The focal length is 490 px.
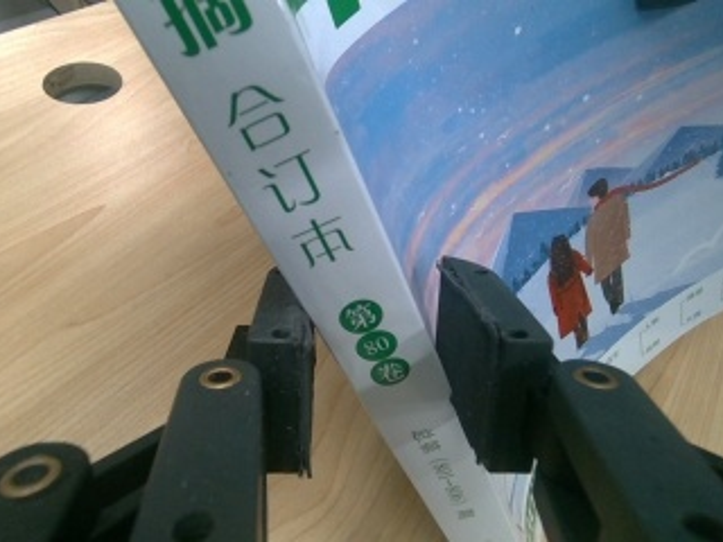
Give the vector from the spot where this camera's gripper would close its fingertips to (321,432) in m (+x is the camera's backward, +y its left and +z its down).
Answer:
(-0.093, 0.019, 0.062)

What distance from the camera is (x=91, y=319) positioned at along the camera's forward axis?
0.701ft

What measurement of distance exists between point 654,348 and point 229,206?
236mm

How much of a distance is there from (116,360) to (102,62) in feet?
0.782

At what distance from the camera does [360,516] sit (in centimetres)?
18.9

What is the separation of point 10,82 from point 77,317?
7.69 inches

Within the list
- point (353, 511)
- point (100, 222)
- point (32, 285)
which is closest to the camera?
point (353, 511)

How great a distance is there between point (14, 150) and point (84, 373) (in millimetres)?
155

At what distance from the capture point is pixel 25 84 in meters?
0.301

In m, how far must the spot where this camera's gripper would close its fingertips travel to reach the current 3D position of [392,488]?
0.118

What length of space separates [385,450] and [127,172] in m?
0.207

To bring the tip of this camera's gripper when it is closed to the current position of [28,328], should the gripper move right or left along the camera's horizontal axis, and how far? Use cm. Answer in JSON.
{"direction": "left", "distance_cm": 14.9}

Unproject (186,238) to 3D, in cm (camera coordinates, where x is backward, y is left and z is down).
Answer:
(-25.2, 9.3, -1.7)

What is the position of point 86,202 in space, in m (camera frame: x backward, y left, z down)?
(-0.253, 0.149, -0.037)

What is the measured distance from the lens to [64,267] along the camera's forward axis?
0.743 ft

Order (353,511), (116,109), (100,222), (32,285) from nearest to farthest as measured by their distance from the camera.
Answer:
1. (353,511)
2. (32,285)
3. (100,222)
4. (116,109)

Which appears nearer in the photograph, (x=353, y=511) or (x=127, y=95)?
(x=353, y=511)

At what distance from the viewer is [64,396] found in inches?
7.51

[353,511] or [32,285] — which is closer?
[353,511]

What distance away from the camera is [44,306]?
0.695ft

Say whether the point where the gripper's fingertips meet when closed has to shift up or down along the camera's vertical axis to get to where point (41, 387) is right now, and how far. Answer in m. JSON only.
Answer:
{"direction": "down", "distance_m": 0.042}

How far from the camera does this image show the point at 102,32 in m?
0.353

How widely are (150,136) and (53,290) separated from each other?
12.1cm

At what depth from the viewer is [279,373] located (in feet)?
0.243

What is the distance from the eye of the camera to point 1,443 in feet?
0.575

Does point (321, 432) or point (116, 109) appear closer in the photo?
point (321, 432)

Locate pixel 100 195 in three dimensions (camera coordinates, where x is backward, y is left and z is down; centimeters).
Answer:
(-25.8, 14.4, -4.2)
